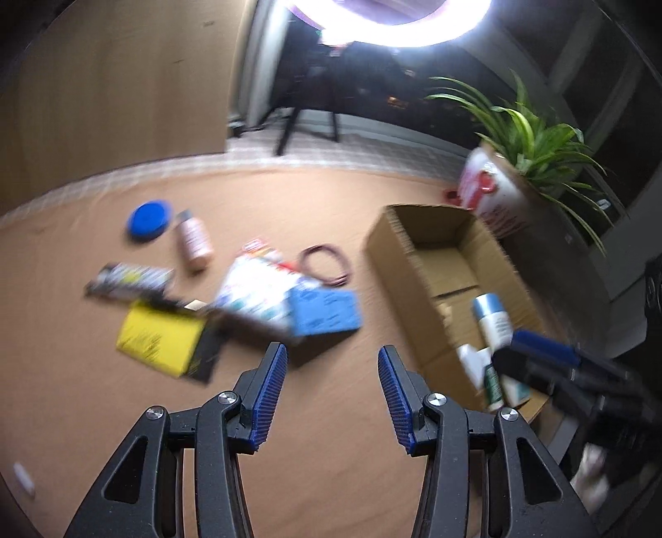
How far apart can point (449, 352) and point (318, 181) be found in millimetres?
277

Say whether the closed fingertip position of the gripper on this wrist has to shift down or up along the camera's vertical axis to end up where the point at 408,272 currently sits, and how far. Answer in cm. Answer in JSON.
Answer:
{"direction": "up", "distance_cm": 4.3}

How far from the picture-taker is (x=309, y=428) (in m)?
0.175

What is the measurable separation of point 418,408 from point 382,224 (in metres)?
0.203

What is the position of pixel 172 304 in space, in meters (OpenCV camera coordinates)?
(-0.136, 0.019, 0.185)

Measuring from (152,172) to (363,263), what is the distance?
0.317 meters

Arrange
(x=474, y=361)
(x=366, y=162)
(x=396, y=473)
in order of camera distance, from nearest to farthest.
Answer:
(x=396, y=473)
(x=474, y=361)
(x=366, y=162)

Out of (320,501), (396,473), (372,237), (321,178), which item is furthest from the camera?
(321,178)

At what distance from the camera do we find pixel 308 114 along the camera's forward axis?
0.443 meters

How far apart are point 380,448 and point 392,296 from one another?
148 mm

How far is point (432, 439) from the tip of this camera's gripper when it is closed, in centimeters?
7.6

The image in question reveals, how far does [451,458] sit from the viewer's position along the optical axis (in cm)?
5.0

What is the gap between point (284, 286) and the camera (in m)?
0.205

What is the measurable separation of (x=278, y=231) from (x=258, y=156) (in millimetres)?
165

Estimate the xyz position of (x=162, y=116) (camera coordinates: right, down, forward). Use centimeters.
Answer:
(-23.5, -23.0, 23.7)

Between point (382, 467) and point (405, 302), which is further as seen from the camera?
point (405, 302)

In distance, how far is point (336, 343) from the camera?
8.74 inches

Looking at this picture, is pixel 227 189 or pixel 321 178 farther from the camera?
pixel 321 178

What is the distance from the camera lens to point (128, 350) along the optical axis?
0.514 ft

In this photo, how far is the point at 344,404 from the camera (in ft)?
0.637

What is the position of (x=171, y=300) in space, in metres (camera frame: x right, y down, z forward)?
(-0.137, 0.015, 0.186)

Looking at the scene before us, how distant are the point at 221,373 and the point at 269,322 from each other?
5.8cm

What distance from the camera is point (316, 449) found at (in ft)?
0.549

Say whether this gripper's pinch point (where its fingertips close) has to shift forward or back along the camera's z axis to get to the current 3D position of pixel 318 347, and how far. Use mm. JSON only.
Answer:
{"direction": "forward", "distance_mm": 85}

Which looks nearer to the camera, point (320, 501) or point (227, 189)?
point (320, 501)

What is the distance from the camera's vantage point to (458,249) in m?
0.341

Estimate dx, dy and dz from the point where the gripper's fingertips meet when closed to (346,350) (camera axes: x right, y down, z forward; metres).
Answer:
(0.013, 0.026, 0.091)
